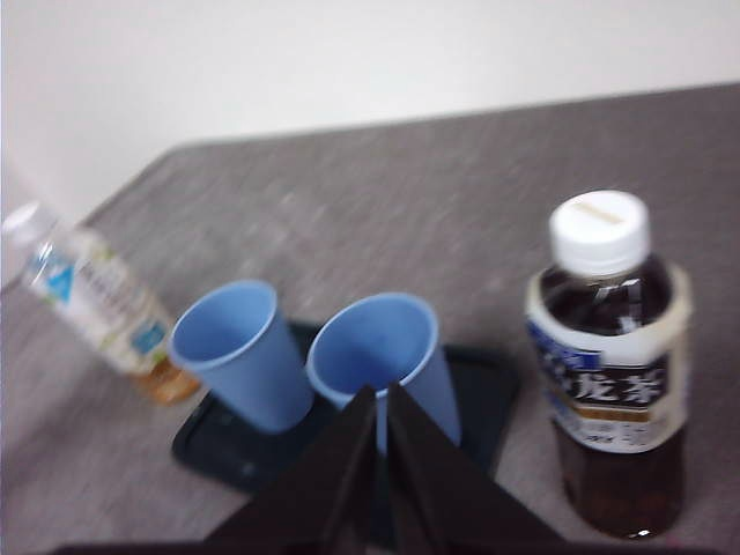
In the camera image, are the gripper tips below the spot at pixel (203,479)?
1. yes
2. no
2
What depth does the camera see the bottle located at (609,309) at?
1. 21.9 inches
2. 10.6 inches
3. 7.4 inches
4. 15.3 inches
3
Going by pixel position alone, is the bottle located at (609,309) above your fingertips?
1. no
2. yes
2
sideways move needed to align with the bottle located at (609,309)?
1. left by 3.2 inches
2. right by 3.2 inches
2
